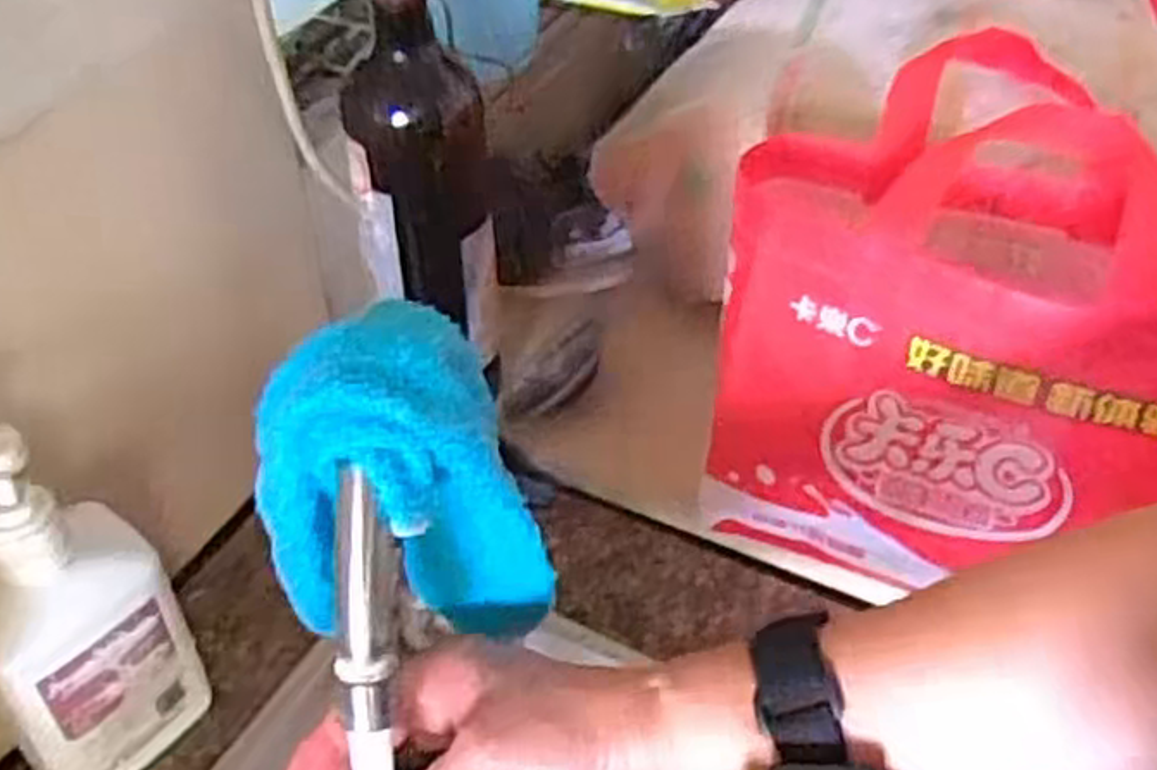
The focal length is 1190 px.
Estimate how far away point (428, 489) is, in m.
0.370
